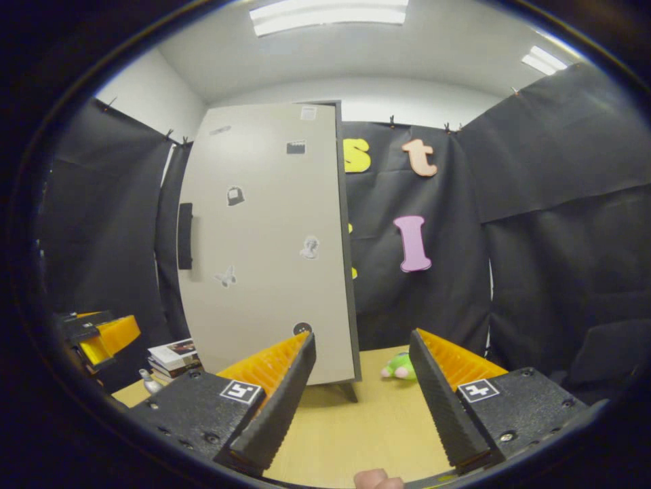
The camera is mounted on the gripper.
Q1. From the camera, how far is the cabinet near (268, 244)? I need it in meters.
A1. The cabinet near (268, 244) sits about 0.44m away.

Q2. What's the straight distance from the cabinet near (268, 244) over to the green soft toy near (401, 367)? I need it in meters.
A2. Somewhere around 0.58m.

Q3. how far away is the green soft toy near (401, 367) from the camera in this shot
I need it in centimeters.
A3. I'd say 57cm.

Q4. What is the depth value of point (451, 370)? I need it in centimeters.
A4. About 8cm.

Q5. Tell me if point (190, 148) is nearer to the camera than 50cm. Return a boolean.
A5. false

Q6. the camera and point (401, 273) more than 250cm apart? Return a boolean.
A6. false

